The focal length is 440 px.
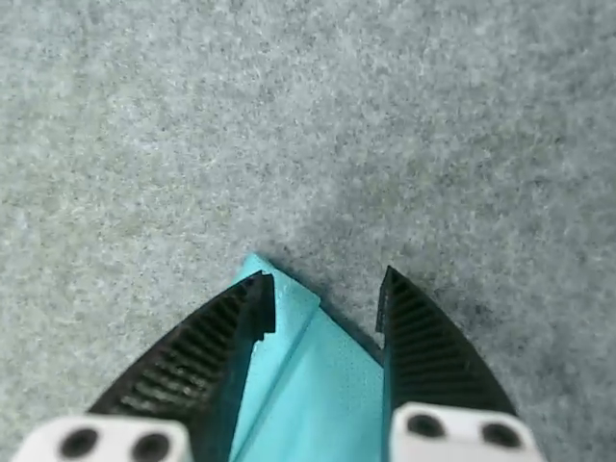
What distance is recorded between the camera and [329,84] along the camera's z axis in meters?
0.129

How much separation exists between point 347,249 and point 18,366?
0.455ft

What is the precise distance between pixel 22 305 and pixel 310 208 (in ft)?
0.393

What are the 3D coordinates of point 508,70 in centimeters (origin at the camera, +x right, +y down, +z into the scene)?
(5.3, -4.0, 11.3)

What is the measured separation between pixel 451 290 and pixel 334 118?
0.059 meters

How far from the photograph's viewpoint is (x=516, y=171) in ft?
0.375

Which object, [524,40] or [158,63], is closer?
[524,40]

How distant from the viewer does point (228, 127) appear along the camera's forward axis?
140mm

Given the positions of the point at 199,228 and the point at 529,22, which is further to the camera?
the point at 199,228

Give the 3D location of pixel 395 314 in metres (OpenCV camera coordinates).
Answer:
(0.023, 0.022, 0.108)

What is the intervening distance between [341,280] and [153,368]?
0.060 meters

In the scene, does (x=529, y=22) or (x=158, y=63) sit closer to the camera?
(x=529, y=22)

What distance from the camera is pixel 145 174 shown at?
0.492ft

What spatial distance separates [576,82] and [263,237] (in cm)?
9.4

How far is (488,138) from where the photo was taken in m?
0.116

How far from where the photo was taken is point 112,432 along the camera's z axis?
7.3cm

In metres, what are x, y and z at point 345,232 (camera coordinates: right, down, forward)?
(0.013, 0.002, 0.130)

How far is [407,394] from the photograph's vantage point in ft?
0.274

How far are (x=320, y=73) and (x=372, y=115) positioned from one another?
2.0 centimetres

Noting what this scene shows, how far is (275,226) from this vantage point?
137 millimetres

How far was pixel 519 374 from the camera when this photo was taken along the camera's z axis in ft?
0.383
